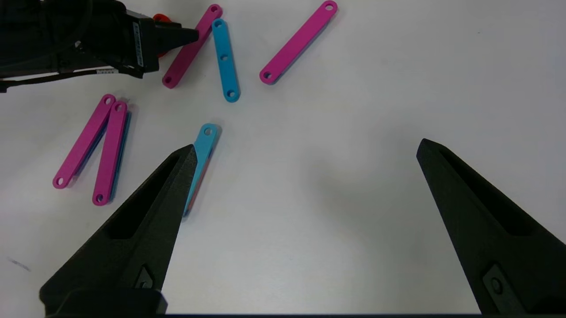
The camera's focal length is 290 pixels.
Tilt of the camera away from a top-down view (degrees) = 17
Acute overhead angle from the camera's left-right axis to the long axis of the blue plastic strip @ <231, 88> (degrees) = 78
